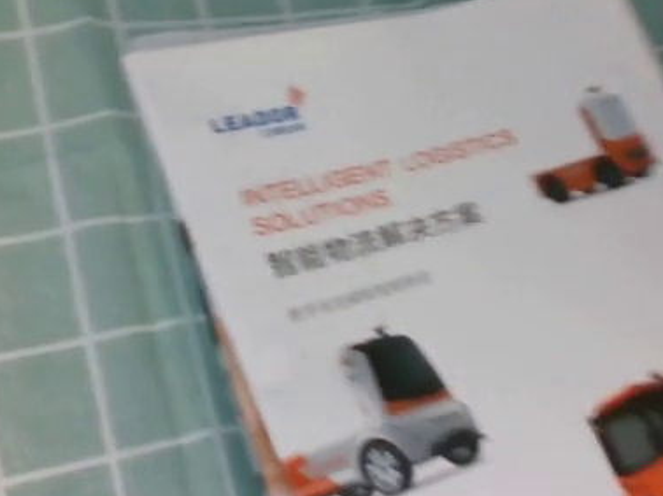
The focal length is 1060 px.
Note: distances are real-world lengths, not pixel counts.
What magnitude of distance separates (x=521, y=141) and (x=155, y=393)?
0.180 m

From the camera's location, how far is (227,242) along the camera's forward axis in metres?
0.371

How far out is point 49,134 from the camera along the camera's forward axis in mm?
450

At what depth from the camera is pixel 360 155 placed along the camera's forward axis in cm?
40.9

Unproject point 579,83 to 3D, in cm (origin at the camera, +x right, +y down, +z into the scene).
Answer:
(10.6, -7.1, 45.7)

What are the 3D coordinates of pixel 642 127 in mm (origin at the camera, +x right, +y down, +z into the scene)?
(132, -51, 454)

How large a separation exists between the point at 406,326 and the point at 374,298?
0.015 meters

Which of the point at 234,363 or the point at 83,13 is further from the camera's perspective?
the point at 83,13

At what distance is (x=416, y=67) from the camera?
439 mm

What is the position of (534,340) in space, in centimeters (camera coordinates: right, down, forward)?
(7.6, 3.5, 39.5)

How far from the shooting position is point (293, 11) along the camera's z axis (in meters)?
0.522

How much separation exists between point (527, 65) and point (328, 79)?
0.092 m

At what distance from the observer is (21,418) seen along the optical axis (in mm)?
396

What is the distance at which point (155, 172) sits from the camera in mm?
453

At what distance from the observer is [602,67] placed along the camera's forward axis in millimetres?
464

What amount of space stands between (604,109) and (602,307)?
94mm

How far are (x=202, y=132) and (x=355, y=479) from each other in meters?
0.137

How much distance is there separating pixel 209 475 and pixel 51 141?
0.514 ft

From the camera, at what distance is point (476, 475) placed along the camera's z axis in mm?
363
